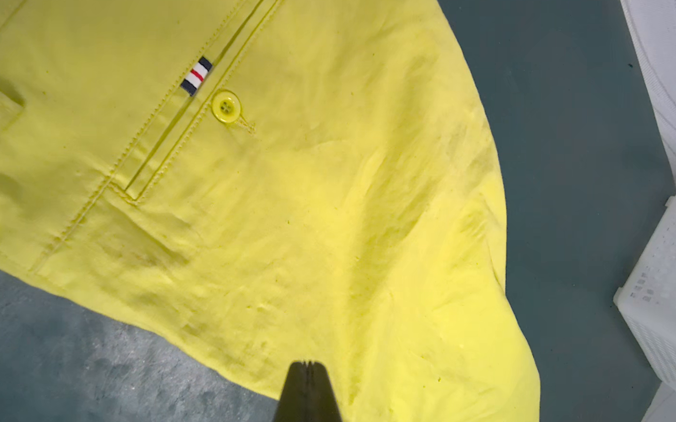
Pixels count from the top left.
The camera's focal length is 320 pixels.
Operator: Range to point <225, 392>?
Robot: Approx. 227 mm
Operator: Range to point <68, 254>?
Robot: Approx. 139 mm
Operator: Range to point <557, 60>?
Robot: Approx. 343 mm
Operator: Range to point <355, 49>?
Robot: Approx. 210 mm
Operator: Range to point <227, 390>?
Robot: Approx. 228 mm
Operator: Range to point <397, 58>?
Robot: Approx. 217 mm
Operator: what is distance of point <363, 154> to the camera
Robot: Approx. 222 mm
